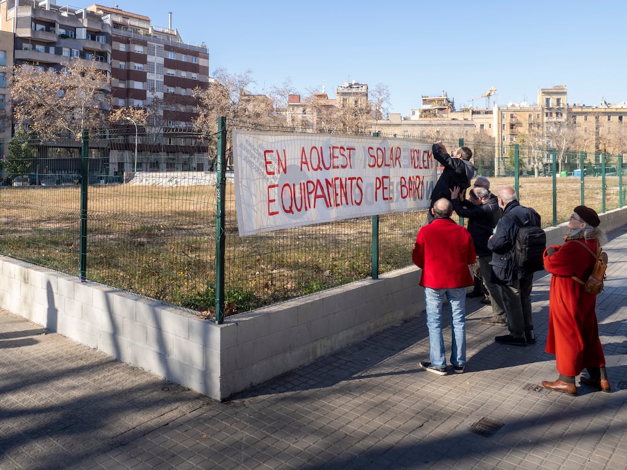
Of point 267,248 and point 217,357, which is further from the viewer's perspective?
point 267,248

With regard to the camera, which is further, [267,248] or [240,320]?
[267,248]

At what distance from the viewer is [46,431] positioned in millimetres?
4286

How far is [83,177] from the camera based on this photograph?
20.4 feet

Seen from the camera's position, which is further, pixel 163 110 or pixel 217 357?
pixel 163 110

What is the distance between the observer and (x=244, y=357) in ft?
16.2

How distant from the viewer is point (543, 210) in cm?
1240

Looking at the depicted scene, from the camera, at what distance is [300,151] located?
18.6 feet

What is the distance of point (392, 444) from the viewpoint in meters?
4.11

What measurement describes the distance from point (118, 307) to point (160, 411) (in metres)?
1.47

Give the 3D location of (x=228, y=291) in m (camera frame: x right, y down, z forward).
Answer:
(-0.88, 0.58, 5.92)

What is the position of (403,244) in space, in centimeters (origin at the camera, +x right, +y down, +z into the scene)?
(131, 13, 828)

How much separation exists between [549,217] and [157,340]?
10027 millimetres

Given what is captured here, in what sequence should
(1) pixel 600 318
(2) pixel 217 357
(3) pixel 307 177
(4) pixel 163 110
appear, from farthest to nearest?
(4) pixel 163 110 > (1) pixel 600 318 > (3) pixel 307 177 > (2) pixel 217 357

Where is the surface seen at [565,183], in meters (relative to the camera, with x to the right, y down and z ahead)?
(5.78, -1.18, 13.14)

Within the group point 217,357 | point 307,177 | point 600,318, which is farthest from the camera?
point 600,318

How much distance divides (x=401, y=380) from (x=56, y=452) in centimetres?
296

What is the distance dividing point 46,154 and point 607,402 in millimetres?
6759

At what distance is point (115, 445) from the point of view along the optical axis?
13.4 feet

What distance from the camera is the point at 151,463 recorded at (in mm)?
3833

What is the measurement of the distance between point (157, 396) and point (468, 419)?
102 inches

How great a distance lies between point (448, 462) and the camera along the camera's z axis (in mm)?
3869

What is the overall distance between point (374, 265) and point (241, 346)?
7.94 ft
